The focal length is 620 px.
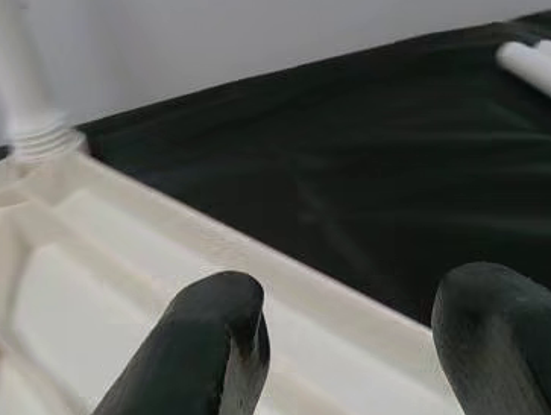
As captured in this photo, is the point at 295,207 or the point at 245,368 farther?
the point at 295,207

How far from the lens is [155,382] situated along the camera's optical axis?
0.065 meters

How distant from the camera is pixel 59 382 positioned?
0.260m

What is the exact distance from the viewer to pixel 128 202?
37.3 cm

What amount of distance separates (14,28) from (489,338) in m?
0.435

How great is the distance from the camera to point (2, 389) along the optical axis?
26.5 centimetres

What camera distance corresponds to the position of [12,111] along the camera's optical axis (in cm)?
44.2

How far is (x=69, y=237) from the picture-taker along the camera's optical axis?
1.167ft

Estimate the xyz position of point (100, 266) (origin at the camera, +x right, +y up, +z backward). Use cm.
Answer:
(-9.1, -3.1, -32.9)

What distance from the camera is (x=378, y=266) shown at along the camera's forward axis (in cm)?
34.4

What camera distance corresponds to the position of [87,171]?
0.419 m

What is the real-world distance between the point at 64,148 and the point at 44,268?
12.0 centimetres

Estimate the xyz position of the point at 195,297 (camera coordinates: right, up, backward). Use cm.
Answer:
(-1.1, -1.2, -8.6)

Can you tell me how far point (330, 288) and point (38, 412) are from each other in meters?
0.128

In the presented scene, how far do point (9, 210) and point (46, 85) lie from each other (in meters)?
0.114

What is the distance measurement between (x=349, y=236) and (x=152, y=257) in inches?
4.83

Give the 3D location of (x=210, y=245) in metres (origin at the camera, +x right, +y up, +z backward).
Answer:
(-0.032, -0.019, -0.313)

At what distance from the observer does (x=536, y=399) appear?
63mm

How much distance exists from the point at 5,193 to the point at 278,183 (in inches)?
7.34
